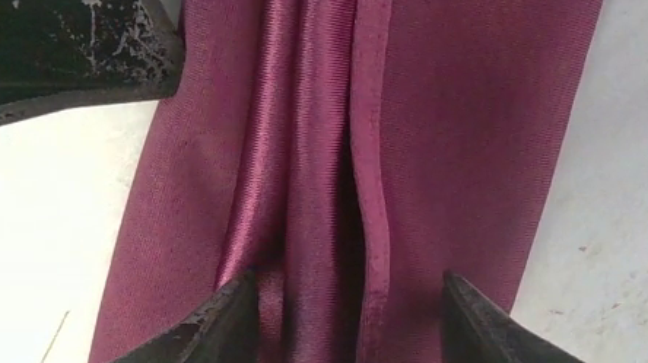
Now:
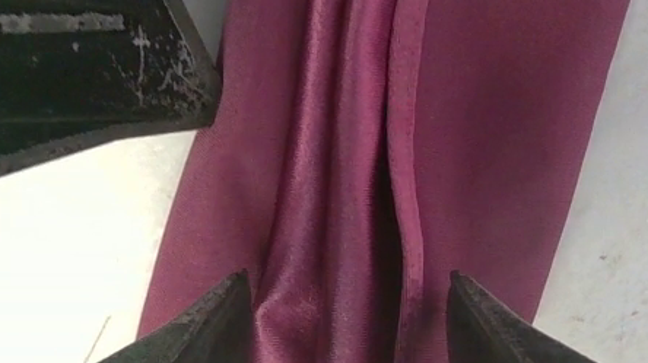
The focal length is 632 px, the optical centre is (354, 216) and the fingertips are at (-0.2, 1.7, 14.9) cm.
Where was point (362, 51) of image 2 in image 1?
[324, 33]
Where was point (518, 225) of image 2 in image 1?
[492, 216]
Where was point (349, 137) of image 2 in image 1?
[311, 124]
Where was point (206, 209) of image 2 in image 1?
[165, 197]
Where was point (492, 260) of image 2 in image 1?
[464, 253]
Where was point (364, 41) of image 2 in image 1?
[326, 22]
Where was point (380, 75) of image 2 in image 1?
[343, 59]
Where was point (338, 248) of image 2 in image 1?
[300, 239]
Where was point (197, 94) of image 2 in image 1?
[157, 60]
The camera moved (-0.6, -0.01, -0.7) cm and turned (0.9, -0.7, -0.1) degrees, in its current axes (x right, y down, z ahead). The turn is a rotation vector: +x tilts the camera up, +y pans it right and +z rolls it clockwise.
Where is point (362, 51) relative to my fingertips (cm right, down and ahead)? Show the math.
Same point in image 1: (324, 33)
Lens distortion: small
With the camera's turn undone = (324, 33) rotated by (-0.9, 0.7, 0.1) degrees = (332, 44)
Shift in x = 332 - 362 = -30 px
Pixels from centre = 332 - 354 = -22 px
Depth = (focal length × move right - pixels from centre × move ahead) / shift = (632 × (-0.6) - (-22) × (-0.7)) / (-30) = (-379.2 - 15.4) / (-30) = -394.6 / (-30) = 13.2 cm
Right of the camera = (x - centre x) × depth / focal length = (362 - 354) × 13.2 / 632 = 0.2 cm
Down from the camera = (y - centre y) × depth / focal length = (51 - 216) × 13.2 / 632 = -3.4 cm
From the fingertips = (right, down, depth) - fingertips = (0.2, -3.4, 13.2) - (-0.2, 1.7, 14.9) = (0.4, -5.1, -1.7) cm
If I closed now, would that point be between the fingertips? no
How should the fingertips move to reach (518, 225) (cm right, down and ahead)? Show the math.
Same point in image 1: (492, 216)
Lens distortion: small
With the camera's turn undone = (492, 216) rotated by (-0.9, 0.7, 0.1) degrees = (500, 226)
Shift in x = 500 - 518 = -18 px
Pixels from centre = 500 - 354 = 146 px
Depth = (focal length × move right - pixels from centre × move ahead) / shift = (632 × (-0.6) - 146 × (-0.7)) / (-18) = (-379.2 - (-102.2)) / (-18) = -277 / (-18) = 15.4 cm
Right of the camera = (x - centre x) × depth / focal length = (518 - 354) × 15.4 / 632 = 4.0 cm
Down from the camera = (y - centre y) × depth / focal length = (225 - 216) × 15.4 / 632 = 0.2 cm
From the fingertips = (right, down, depth) - fingertips = (4.0, 0.2, 15.4) - (-0.2, 1.7, 14.9) = (4.2, -1.5, 0.5) cm
If I closed now, would that point be between the fingertips? maybe
